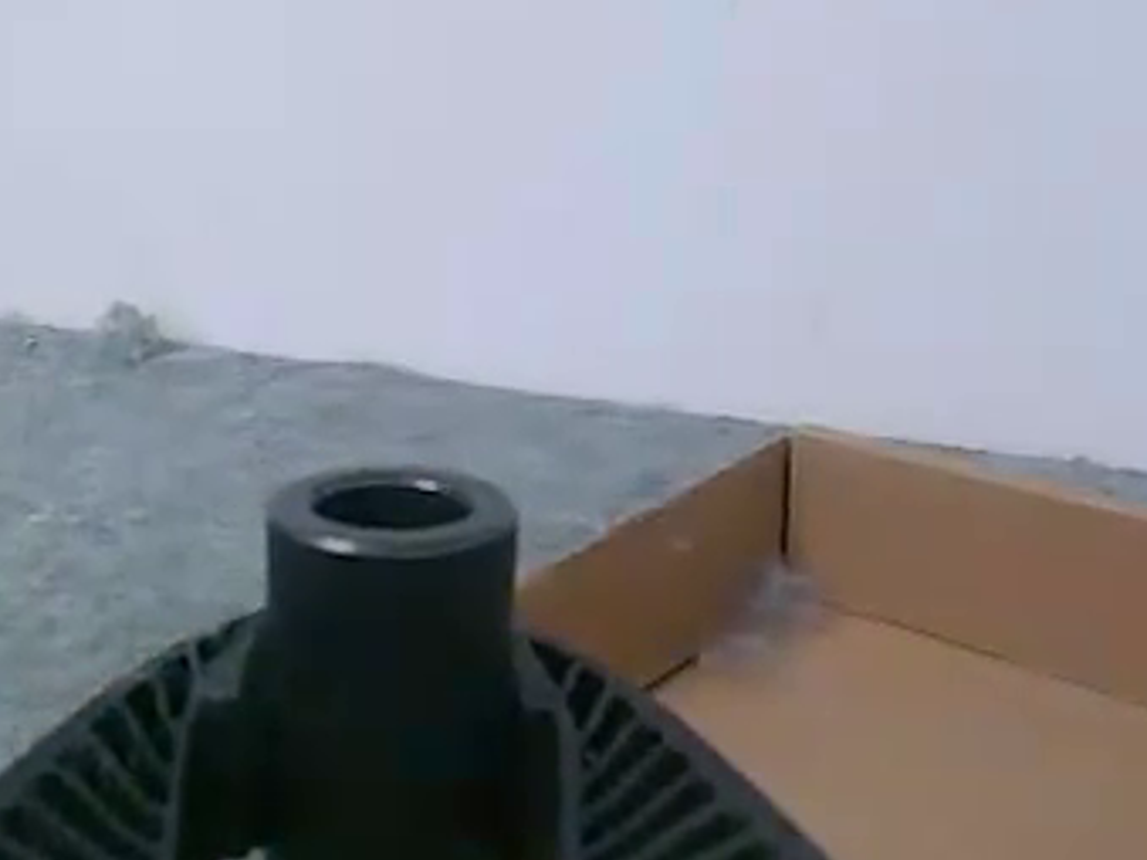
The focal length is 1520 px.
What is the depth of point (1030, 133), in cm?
43.4
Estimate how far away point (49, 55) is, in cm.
59.2
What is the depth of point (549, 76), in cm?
49.7
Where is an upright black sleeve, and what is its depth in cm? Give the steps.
Location: (387, 611)
Opposite edges: (248, 729), (522, 729)
Size in pixels = 522 - 248 = 274 px
Real size ~ 2.1 cm
Distance from the camera = focal length * real size / size in pixels = 1520 * 2.1 / 274 = 11.6 cm
